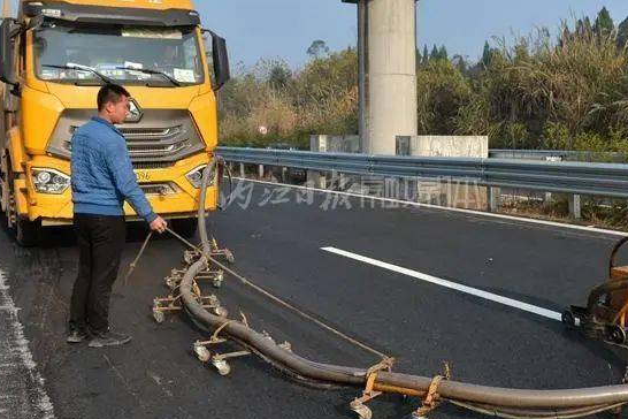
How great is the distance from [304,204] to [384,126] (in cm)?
370

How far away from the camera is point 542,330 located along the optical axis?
17.4ft

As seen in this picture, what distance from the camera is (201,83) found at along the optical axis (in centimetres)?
945

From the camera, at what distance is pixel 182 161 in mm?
8975

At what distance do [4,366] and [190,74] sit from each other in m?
5.33

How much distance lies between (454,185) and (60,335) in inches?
388

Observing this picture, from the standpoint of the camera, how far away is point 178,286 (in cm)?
659

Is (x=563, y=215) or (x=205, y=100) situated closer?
(x=205, y=100)

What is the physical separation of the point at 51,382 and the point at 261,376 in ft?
4.10

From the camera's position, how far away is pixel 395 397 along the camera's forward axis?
13.5ft

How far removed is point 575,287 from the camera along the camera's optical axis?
675 cm

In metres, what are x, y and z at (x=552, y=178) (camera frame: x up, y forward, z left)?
(0.48, 11.53, -3.76)

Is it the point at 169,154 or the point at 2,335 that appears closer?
the point at 2,335

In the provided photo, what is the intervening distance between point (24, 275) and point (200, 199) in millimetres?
2479

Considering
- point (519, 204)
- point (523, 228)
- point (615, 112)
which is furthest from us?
point (615, 112)

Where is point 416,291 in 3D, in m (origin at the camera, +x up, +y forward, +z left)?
(-0.74, 6.69, -0.93)

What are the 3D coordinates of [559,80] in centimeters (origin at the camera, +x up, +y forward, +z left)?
(439, 2478, -834)

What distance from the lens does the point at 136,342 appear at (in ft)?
17.8

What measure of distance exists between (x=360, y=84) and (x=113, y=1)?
30.5 ft

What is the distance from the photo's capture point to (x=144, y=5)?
9538mm

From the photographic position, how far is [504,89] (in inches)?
1037

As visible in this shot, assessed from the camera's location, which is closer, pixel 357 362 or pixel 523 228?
pixel 357 362

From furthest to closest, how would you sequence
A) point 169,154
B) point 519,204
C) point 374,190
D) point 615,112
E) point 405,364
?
point 615,112, point 374,190, point 519,204, point 169,154, point 405,364
